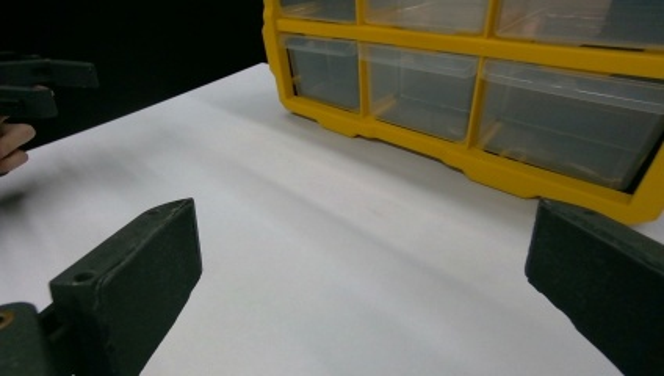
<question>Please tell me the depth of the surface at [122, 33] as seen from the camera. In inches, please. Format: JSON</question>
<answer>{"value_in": 45.7}</answer>
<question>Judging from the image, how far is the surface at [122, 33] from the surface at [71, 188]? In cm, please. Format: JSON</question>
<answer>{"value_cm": 104.8}</answer>
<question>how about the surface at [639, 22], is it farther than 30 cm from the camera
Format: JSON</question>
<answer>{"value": false}</answer>
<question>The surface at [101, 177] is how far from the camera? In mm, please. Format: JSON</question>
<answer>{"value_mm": 382}</answer>
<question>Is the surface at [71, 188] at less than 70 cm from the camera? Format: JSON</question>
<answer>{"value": true}</answer>
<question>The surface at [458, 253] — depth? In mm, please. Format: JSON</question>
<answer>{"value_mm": 244}</answer>
